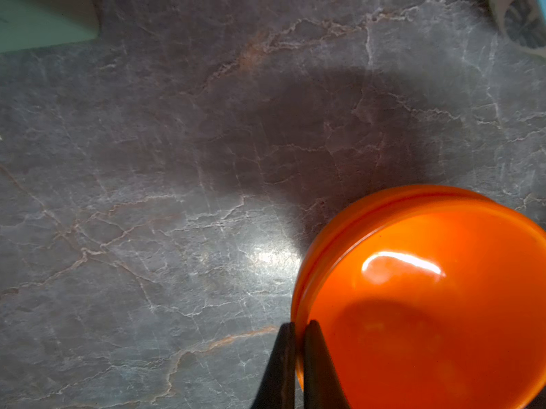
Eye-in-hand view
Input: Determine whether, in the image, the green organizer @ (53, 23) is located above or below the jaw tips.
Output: The green organizer @ (53, 23) appears above the jaw tips in the image.
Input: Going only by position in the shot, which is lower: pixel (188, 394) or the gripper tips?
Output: In the shot, pixel (188, 394) appears lower than the gripper tips.
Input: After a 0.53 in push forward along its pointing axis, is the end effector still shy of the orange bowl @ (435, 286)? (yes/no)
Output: yes
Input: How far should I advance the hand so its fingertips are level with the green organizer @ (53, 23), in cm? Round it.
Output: Ignoring sideways offset, the green organizer @ (53, 23) is ahead of the fingertips along the gripper's pointing direction by 5 cm.
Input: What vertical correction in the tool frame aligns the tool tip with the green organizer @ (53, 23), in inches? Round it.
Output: In gripper coordinates, the vertical correction needed to align with the green organizer @ (53, 23) is 4 in up.
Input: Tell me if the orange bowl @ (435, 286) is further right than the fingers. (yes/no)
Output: yes
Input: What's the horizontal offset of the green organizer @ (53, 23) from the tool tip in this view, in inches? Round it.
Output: The off-center distance of the green organizer @ (53, 23) from the gripper centerline is 4 in to the left.
